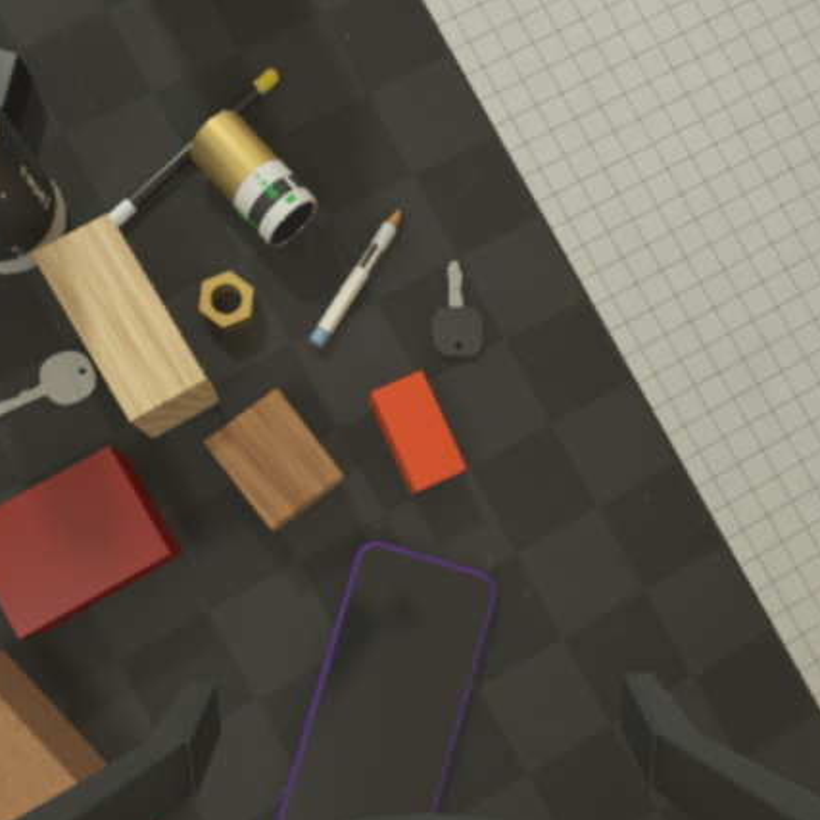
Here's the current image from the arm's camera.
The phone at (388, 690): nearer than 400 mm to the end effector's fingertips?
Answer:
Yep.
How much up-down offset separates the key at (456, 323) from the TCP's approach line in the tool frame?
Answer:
I'd say 53 mm up.
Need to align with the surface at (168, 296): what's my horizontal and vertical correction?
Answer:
Shift it 130 mm to the left and 68 mm up.
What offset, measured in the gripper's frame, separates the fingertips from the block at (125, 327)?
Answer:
133 mm to the left, 56 mm up and 235 mm forward in the gripper frame.
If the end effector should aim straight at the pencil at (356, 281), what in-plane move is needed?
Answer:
30 mm to the left and 75 mm up.
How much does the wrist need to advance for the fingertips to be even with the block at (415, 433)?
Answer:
Roughly 259 mm ahead of the tips.
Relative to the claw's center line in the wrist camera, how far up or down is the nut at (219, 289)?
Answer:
A correction of 72 mm up.
